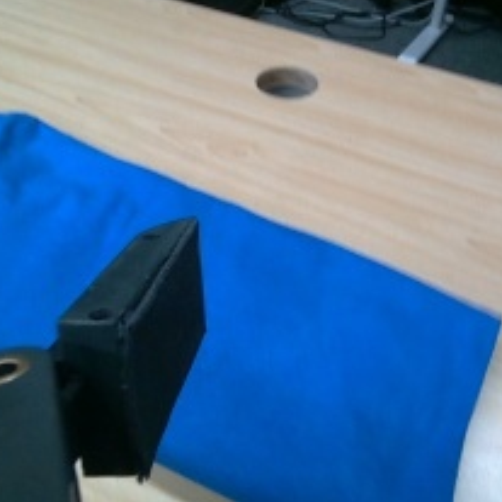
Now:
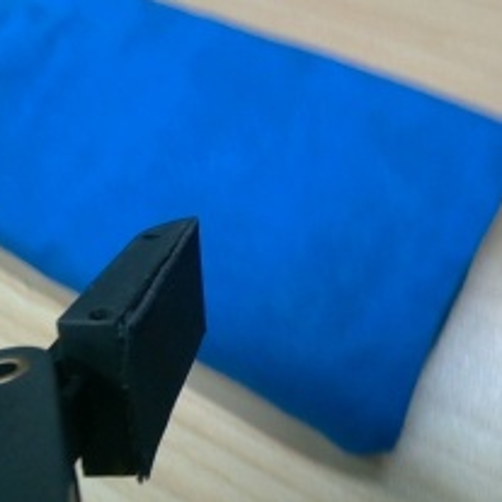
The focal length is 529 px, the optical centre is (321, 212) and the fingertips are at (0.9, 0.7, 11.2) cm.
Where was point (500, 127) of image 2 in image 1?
[477, 311]
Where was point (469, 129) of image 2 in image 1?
[454, 313]
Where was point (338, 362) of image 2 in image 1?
out of view
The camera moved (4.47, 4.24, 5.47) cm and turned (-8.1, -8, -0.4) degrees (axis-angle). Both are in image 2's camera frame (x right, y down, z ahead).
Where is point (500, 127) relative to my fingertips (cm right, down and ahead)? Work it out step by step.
Same point in image 1: (477, 311)
Lens distortion: small
With the camera's turn undone = (477, 311) rotated by (8.1, 8, 0.4) degrees = (557, 240)
Parallax in y = 240 - 127 = 113 px
Pixels from centre = 240 - 212 = 28 px
Depth = (focal length * move down - pixels from centre * move ahead) / parallax = (529 * 4.24 - 28 * 5.47) / 113 = (2242.96 - 153.16) / 113 = 2089.8 / 113 = 18.5 cm
Right of the camera = (x - centre x) * depth / focal length = (500 - 321) * 18.5 / 529 = 6.3 cm
Down from the camera = (y - centre y) * depth / focal length = (127 - 212) * 18.5 / 529 = -3.0 cm
From the fingertips = (right, down, depth) - fingertips = (6.3, -3.0, 18.5) - (0.9, 0.7, 11.2) = (5.4, -3.7, 7.3) cm
Between the fingers? no
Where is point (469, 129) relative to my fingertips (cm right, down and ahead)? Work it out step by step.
Same point in image 1: (454, 313)
Lens distortion: small
With the camera's turn undone = (454, 313) rotated by (8.1, 8, 0.4) degrees = (532, 241)
Parallax in y = 241 - 129 = 112 px
Pixels from centre = 241 - 212 = 29 px
Depth = (focal length * move down - pixels from centre * move ahead) / parallax = (529 * 4.24 - 29 * 5.47) / 112 = (2242.96 - 158.63) / 112 = 2084.33 / 112 = 18.6 cm
Right of the camera = (x - centre x) * depth / focal length = (469 - 321) * 18.6 / 529 = 5.2 cm
Down from the camera = (y - centre y) * depth / focal length = (129 - 212) * 18.6 / 529 = -2.9 cm
From the fingertips = (right, down, depth) - fingertips = (5.2, -2.9, 18.6) - (0.9, 0.7, 11.2) = (4.3, -3.6, 7.4) cm
Between the fingers? no
